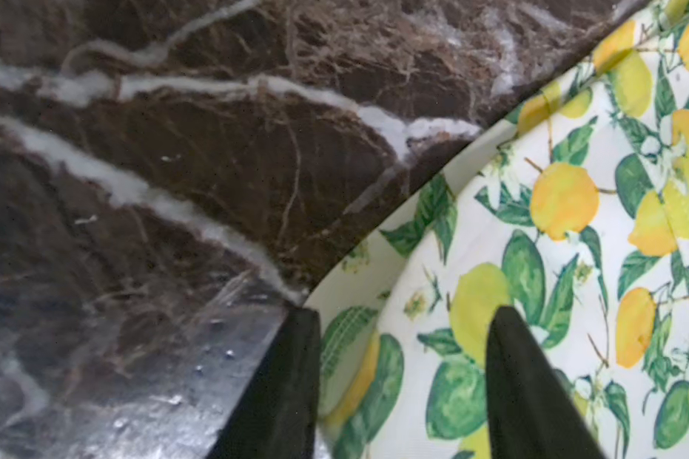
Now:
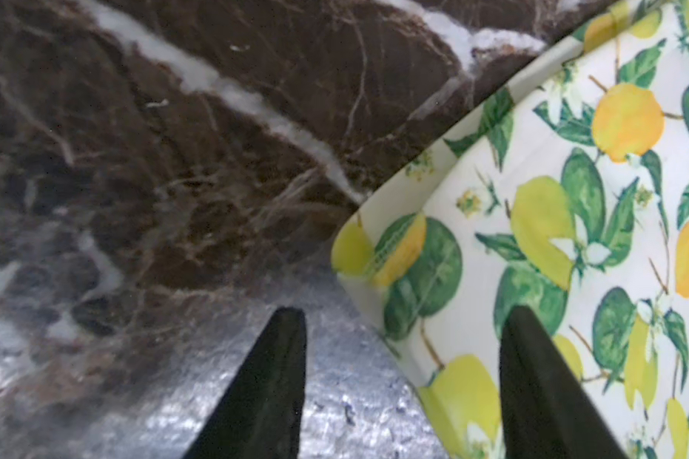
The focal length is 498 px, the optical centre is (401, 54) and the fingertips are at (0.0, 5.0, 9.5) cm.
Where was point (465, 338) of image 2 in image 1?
[401, 446]
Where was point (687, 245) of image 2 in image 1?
[627, 316]
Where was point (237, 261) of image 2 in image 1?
[169, 370]
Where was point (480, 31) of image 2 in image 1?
[415, 121]
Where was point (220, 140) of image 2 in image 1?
[150, 250]
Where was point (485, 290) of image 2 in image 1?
[419, 391]
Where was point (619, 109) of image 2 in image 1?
[554, 188]
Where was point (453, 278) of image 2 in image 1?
[395, 388]
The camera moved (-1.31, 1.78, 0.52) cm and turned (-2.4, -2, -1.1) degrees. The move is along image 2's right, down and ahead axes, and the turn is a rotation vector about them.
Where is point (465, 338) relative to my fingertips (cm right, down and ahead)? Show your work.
Match in image 1: (401, 446)
Lens distortion: small, but non-square pixels can throw off triangulation
Estimated depth ≈ 11.2 cm
Right of the camera ≈ 1.4 cm
Down from the camera ≈ 6.0 cm
From the fingertips = (right, down, depth) - fingertips = (1.4, 6.0, 11.2) - (0.0, 5.0, 9.5) = (1.4, 1.0, 1.7) cm
Between the fingers? maybe
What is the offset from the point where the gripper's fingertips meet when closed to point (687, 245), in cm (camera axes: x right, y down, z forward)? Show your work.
Match in image 1: (627, 316)
Lens distortion: small, but non-square pixels can throw off triangulation
Estimated depth ≈ 15.7 cm
Right of the camera ≈ 9.0 cm
Down from the camera ≈ 5.7 cm
From the fingertips = (right, down, depth) - fingertips = (9.0, 5.7, 15.7) - (0.0, 5.0, 9.5) = (9.0, 0.7, 6.2) cm
Between the fingers? no
